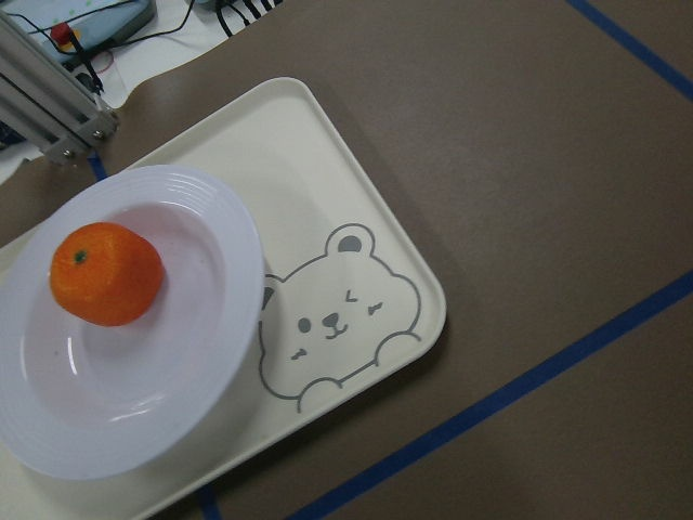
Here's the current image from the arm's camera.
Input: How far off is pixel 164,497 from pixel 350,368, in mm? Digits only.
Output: 148
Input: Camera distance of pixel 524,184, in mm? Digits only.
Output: 322
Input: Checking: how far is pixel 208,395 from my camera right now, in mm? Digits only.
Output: 299
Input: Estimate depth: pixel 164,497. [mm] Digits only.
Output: 322
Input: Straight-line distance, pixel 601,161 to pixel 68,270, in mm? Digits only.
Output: 344
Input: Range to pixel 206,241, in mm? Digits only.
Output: 344
